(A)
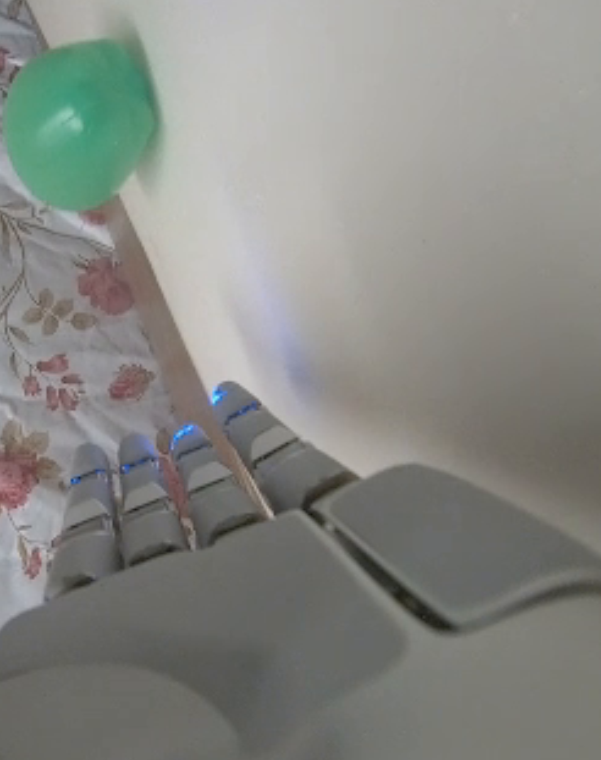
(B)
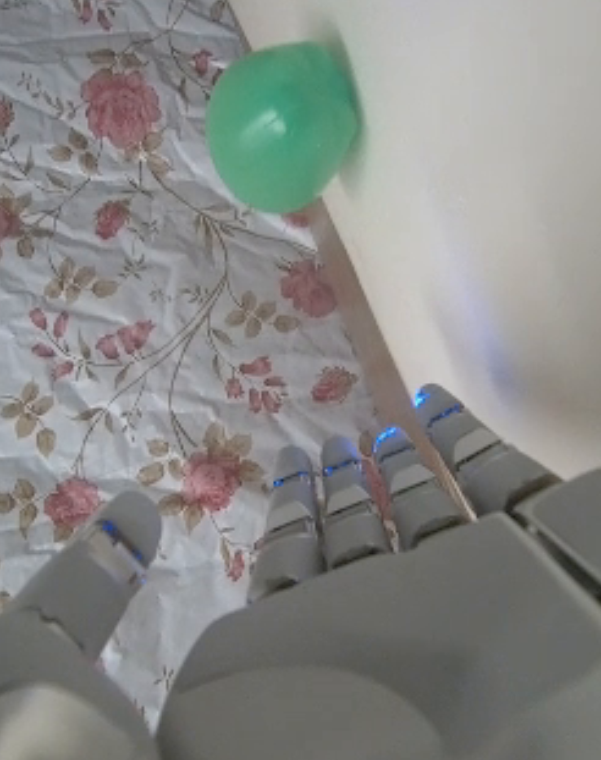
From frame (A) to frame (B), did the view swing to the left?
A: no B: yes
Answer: B
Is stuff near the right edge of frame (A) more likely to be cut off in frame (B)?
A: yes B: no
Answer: A
